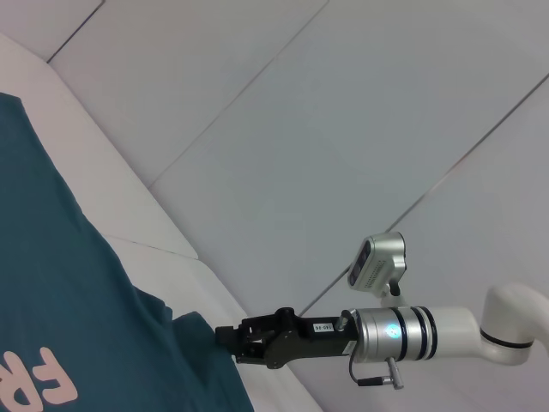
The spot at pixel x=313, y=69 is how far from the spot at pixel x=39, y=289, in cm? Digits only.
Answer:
64.7
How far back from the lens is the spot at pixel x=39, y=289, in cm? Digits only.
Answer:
44.4
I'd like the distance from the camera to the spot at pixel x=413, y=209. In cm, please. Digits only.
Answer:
84.0
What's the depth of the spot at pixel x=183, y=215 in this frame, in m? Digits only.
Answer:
0.964
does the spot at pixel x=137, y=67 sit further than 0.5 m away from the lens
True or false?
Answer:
true
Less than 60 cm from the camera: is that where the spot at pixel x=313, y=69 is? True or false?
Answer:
false
